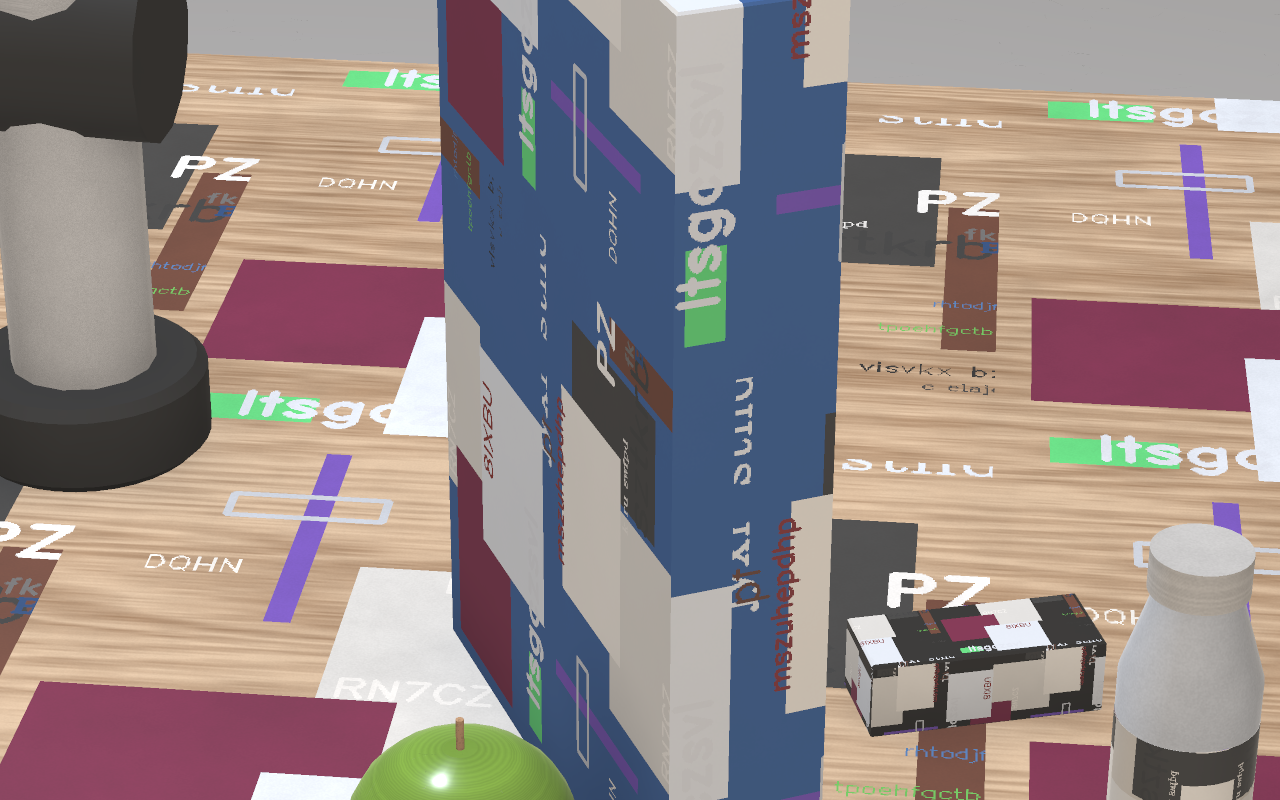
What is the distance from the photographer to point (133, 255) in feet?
4.133

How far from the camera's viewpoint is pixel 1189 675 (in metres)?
0.968

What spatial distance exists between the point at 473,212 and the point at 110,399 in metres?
0.243

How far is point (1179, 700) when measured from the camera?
97.0 centimetres

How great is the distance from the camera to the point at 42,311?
4.123 feet

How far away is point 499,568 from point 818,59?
0.281m

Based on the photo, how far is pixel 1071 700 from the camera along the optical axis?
3.734 ft

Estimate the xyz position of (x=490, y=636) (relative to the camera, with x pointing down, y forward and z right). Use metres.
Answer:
(0.080, 1.142, -0.050)

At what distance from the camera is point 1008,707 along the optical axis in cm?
113.4

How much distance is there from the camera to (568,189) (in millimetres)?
983

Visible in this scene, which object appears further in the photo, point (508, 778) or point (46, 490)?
point (46, 490)

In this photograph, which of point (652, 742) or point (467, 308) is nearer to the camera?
point (652, 742)

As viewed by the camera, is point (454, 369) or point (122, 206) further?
point (122, 206)

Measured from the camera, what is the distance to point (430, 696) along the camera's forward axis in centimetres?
114.9

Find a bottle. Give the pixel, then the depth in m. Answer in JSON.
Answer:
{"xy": [1190, 674], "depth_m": 0.968}

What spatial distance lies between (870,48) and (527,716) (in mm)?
2958

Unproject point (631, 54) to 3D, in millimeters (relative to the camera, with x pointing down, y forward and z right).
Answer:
(-93, 913, -2)

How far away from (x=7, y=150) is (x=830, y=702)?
0.362 metres
